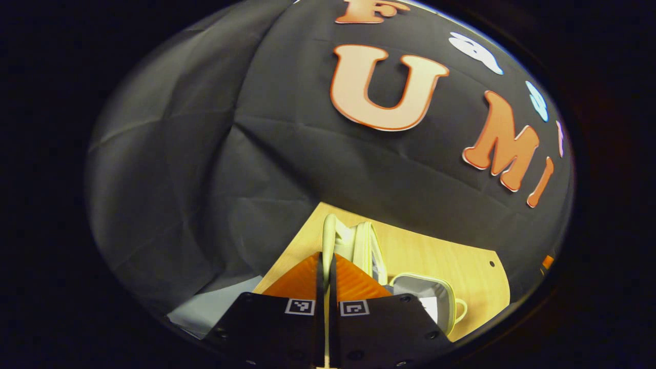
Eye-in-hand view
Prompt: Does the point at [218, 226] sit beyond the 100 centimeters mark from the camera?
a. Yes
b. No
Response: b

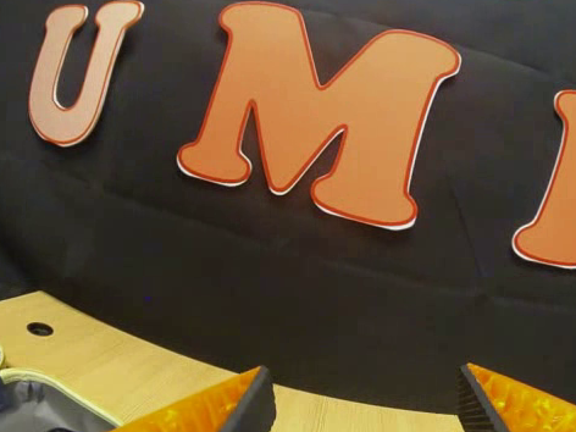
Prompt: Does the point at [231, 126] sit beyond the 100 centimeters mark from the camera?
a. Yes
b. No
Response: b

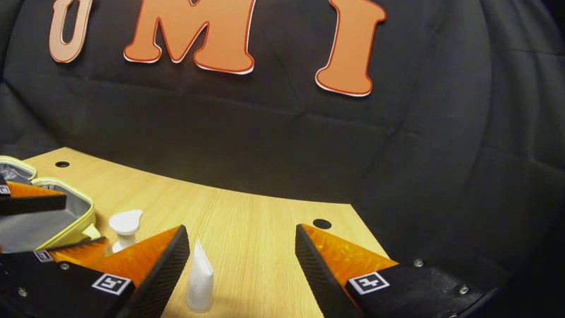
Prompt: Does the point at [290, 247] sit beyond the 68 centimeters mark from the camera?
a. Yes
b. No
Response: b

